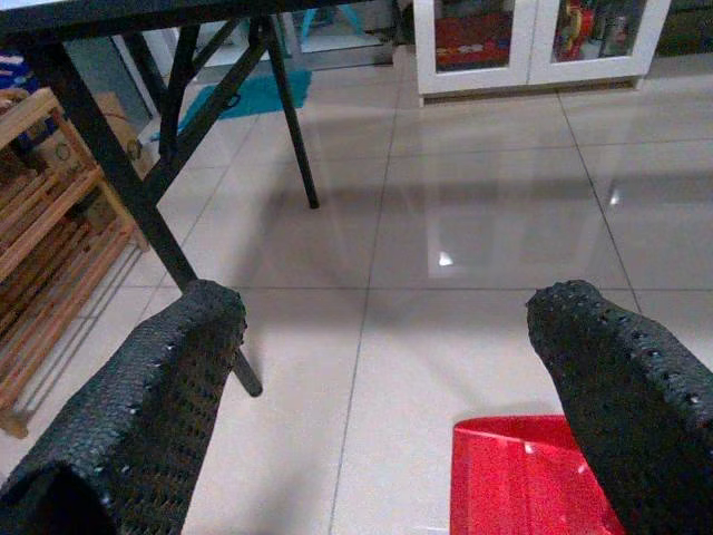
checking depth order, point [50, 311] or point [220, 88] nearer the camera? Point [220, 88]
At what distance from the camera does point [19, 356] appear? 1053 millimetres
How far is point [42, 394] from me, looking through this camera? 1003 millimetres
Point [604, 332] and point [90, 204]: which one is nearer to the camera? Point [604, 332]
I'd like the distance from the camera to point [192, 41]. 549 millimetres
